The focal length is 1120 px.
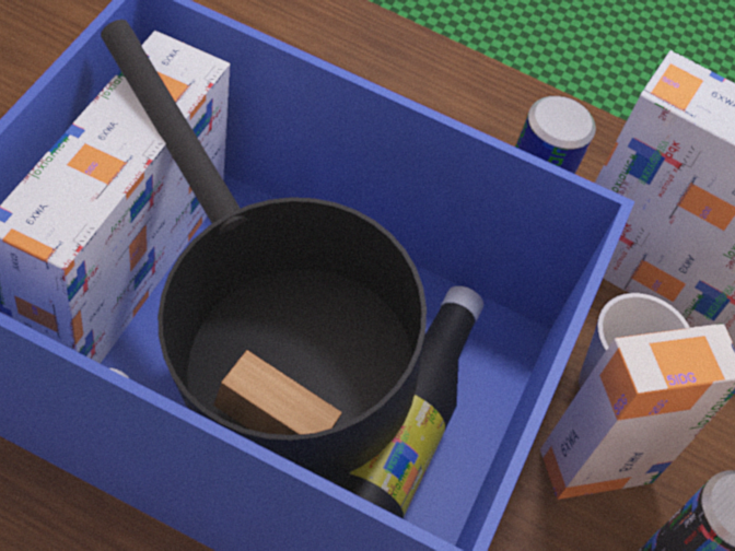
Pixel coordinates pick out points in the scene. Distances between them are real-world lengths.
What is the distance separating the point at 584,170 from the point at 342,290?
31.9 centimetres

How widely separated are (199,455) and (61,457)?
15.5cm

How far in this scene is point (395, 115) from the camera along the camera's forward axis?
32.07 inches

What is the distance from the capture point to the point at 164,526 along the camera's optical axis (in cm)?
77.7

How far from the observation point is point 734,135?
80.0 cm

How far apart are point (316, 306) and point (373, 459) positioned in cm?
12.1

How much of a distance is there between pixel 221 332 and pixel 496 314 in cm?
24.0

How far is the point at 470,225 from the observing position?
2.848 ft

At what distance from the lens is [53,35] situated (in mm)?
1017

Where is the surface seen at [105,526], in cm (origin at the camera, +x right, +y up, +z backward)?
(-18.1, -17.3, -77.0)

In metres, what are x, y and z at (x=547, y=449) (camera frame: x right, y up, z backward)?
(0.134, -0.130, -0.845)

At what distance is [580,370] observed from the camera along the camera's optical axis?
2.971 feet

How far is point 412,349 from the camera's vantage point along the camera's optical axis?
78.2 cm

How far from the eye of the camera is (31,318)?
2.524 ft

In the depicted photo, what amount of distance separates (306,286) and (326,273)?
0.059 feet

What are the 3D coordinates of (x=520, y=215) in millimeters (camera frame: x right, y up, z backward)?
(113, 44, -836)

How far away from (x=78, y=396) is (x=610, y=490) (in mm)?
406

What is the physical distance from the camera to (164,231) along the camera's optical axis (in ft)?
2.76
